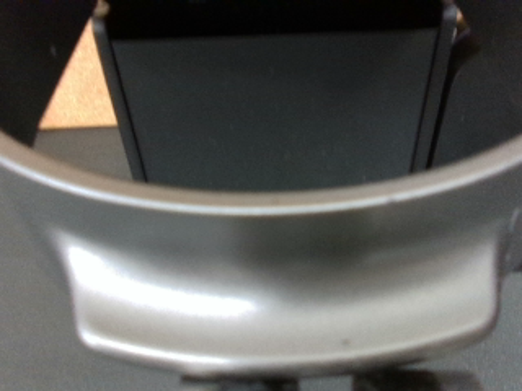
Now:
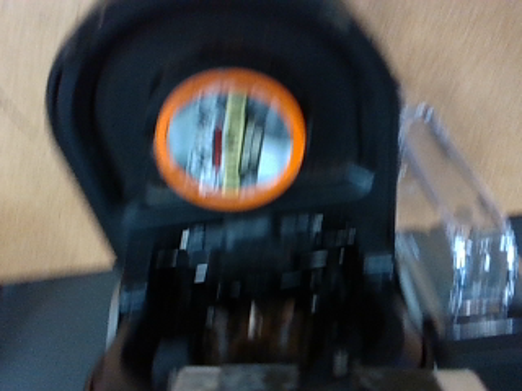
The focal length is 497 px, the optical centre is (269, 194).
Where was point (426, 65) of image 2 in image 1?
out of view
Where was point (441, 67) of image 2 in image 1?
out of view
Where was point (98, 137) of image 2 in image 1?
out of view
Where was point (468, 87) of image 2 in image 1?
out of view
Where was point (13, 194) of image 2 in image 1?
out of view
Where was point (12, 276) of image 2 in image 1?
out of view
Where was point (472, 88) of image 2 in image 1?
out of view
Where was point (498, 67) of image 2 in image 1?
out of view
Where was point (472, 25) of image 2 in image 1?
out of view
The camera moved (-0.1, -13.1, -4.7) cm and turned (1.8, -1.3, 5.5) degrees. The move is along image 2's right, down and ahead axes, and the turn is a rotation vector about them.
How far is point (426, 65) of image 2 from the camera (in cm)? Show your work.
Same point in image 1: out of view, so can't triangulate
Depth ~ 45.8 cm
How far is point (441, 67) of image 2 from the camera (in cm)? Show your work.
Same point in image 1: out of view, so can't triangulate
Depth ~ 46.0 cm
